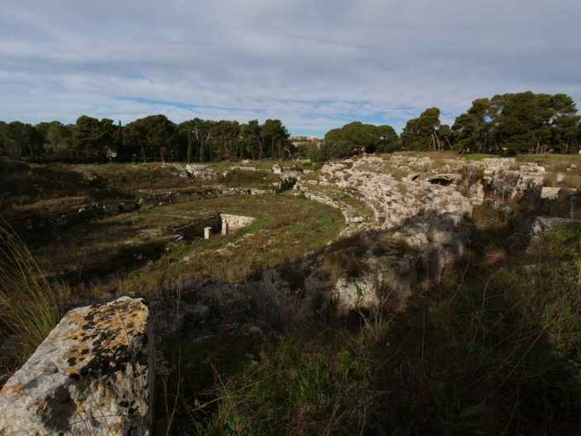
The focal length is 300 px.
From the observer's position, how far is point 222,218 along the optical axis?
21.5 m

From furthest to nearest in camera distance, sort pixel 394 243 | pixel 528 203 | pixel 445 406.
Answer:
1. pixel 528 203
2. pixel 394 243
3. pixel 445 406

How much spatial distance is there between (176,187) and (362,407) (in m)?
32.9

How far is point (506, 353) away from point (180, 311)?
3725 millimetres

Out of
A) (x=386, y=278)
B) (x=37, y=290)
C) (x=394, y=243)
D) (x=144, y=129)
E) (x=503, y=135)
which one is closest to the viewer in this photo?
(x=37, y=290)

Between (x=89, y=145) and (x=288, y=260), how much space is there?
134 feet

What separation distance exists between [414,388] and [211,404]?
1470mm

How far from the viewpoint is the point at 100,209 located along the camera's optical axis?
2181cm

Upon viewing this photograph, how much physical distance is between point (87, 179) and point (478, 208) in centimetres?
3080

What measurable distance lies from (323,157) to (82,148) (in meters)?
37.1

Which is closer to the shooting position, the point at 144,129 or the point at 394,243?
the point at 394,243

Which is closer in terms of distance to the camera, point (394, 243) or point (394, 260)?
point (394, 260)

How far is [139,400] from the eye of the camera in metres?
1.67

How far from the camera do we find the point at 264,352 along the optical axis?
2707 millimetres

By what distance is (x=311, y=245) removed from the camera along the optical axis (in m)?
13.7

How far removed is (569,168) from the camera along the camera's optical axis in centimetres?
1244

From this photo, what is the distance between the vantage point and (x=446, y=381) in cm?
231

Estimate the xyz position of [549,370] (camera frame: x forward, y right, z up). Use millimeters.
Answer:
(2381, 1996, -1179)

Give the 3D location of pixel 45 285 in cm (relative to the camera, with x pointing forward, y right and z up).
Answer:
(270, -227, -62)

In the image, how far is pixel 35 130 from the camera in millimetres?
41157

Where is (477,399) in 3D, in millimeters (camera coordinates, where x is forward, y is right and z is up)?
(2193, 1337, -1301)

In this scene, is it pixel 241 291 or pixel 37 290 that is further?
pixel 241 291

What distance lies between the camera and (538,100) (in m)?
31.6
